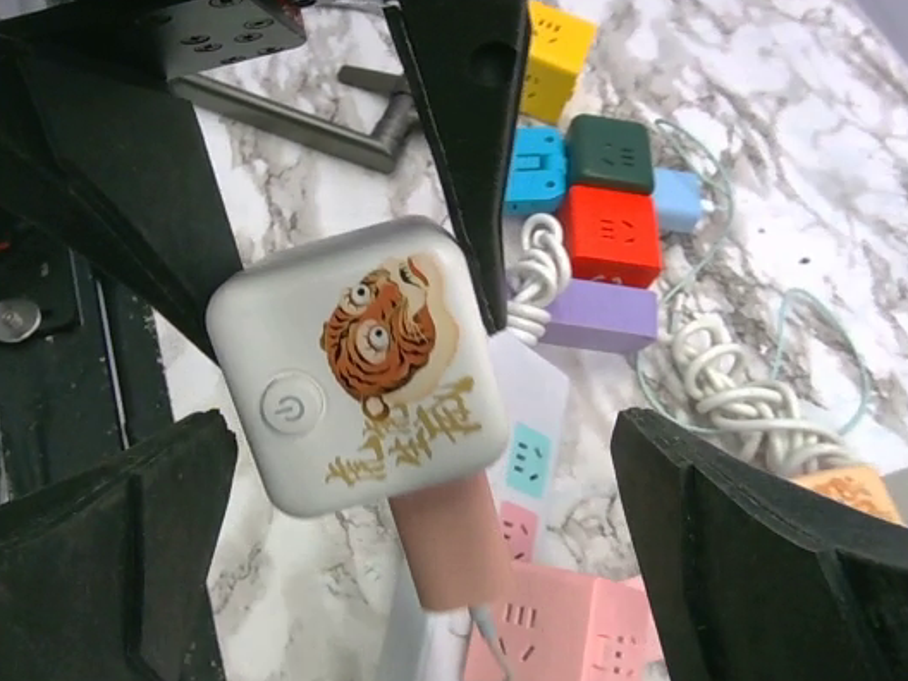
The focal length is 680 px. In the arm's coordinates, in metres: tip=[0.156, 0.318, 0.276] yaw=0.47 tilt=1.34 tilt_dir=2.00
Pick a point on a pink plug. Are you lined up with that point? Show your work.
Pink plug: pixel (449, 547)
Spot straight below the gripper: (422, 424)
Offset right in the picture ~ 0.011 m
Offset up in the picture ~ -0.022 m
Picture right, in the arm's axes = (cos(yaw), sin(yaw)) = (cos(0.47), sin(0.47)) = (0.892, 0.453)
Picture up, in the arm's axes = (-sin(yaw), cos(yaw)) = (-0.453, 0.892)
Move = offset right * picture right + offset up * picture up = 0.011 * (0.892, 0.453) + (-0.022) * (-0.453, 0.892) = (0.020, -0.015) m
Target = tip + move = (0.156, 0.318) + (0.020, -0.015) = (0.176, 0.303) m
Distance to move = sqrt(0.020**2 + (-0.015)**2) = 0.025 m
Lined up (within 0.02 m)? 0.025 >= 0.02, so no
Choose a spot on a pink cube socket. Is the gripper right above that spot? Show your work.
Pink cube socket: pixel (585, 657)
Spot straight below the gripper: (422, 424)
Offset right in the picture ~ 0.087 m
Offset up in the picture ~ -0.045 m
Picture right, in the arm's axes = (cos(yaw), sin(yaw)) = (cos(0.47), sin(0.47)) = (0.892, 0.453)
Picture up, in the arm's axes = (-sin(yaw), cos(yaw)) = (-0.453, 0.892)
Move = offset right * picture right + offset up * picture up = 0.087 * (0.892, 0.453) + (-0.045) * (-0.453, 0.892) = (0.098, -0.001) m
Target = tip + move = (0.156, 0.318) + (0.098, -0.001) = (0.254, 0.317) m
Distance to move = sqrt(0.098**2 + (-0.001)**2) = 0.098 m
Lined up (within 0.02 m)? 0.098 >= 0.02, so no
